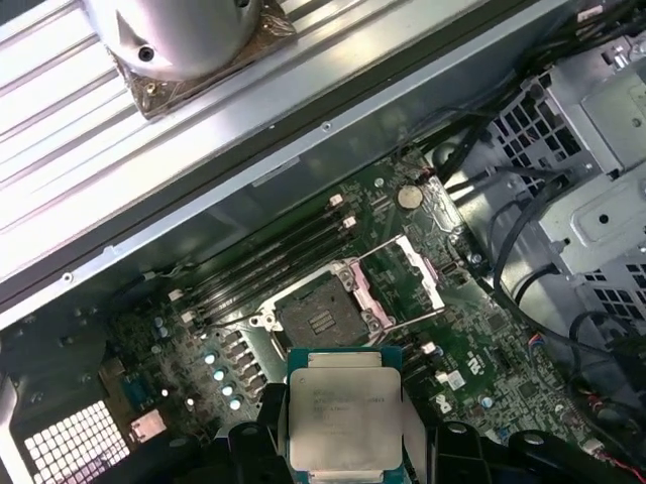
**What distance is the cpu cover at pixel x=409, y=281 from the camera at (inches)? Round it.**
13

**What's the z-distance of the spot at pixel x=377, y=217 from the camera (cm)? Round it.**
33

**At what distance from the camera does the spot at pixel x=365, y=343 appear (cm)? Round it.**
32

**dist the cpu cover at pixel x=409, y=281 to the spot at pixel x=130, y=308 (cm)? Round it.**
23

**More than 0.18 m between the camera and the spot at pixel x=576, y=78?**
yes

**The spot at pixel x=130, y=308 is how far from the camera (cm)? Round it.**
33

